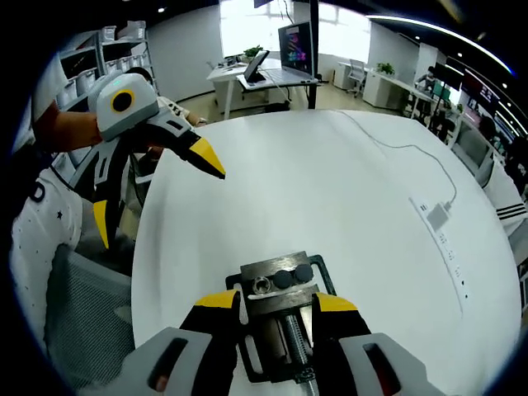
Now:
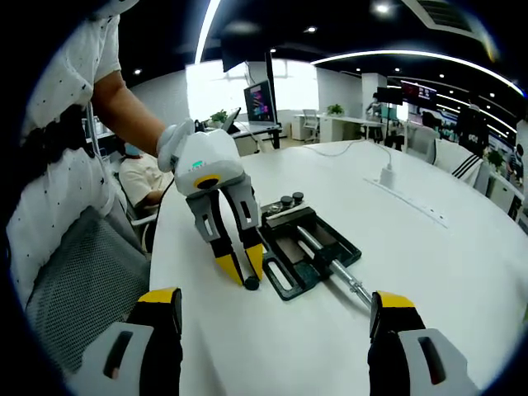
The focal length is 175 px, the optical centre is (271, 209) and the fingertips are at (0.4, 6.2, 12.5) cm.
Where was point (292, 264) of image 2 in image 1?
[270, 355]
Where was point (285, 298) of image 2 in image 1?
[251, 379]
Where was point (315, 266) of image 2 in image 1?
[291, 367]
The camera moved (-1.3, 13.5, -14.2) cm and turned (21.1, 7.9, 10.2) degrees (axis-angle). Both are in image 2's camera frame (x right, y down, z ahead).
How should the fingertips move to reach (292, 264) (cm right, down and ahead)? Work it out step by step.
Same point in image 1: (270, 355)
Lens distortion: too large to triangulate
Estimated depth ≈ 21.1 cm
Right of the camera ≈ 2.6 cm
Down from the camera ≈ 6.9 cm
From the fingertips = (right, down, depth) - fingertips = (2.6, 6.9, 21.1) - (0.4, 6.2, 12.5) = (2.2, 0.7, 8.6) cm
Between the fingers? no
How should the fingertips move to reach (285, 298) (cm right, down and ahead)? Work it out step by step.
Same point in image 1: (251, 379)
Lens distortion: too large to triangulate
Estimated depth ≈ 18.9 cm
Right of the camera ≈ 1.6 cm
Down from the camera ≈ 10.6 cm
From the fingertips = (right, down, depth) - fingertips = (1.6, 10.6, 18.9) - (0.4, 6.2, 12.5) = (1.2, 4.4, 6.4) cm
Between the fingers? no
